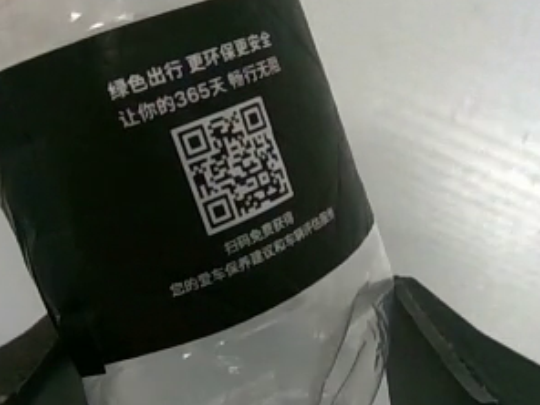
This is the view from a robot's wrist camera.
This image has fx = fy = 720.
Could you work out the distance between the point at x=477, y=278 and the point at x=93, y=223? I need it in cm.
14.4 cm

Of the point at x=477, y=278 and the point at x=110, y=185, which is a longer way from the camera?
the point at x=477, y=278

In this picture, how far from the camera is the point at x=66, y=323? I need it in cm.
10.8 cm

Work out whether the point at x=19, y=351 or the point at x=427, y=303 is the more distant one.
the point at x=427, y=303

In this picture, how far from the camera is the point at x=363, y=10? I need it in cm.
21.7 cm

